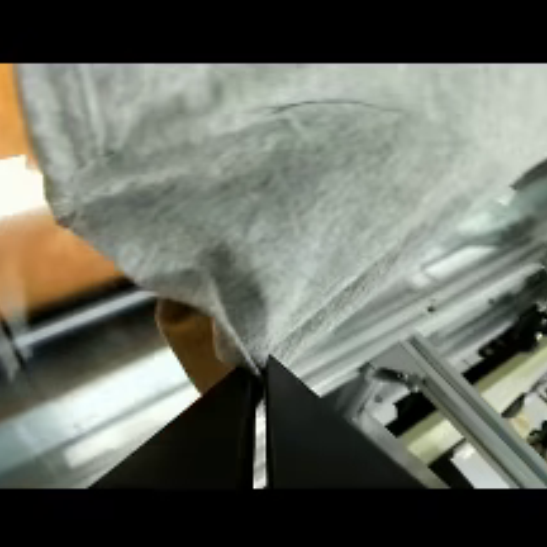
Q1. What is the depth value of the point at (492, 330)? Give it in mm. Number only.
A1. 615

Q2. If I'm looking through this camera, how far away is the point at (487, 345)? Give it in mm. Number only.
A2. 656

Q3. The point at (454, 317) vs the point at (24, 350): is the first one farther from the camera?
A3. yes

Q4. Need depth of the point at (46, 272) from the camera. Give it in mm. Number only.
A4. 181

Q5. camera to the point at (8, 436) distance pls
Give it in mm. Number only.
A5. 234

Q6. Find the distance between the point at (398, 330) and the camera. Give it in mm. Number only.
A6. 406

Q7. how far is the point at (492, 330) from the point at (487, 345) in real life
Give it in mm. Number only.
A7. 47

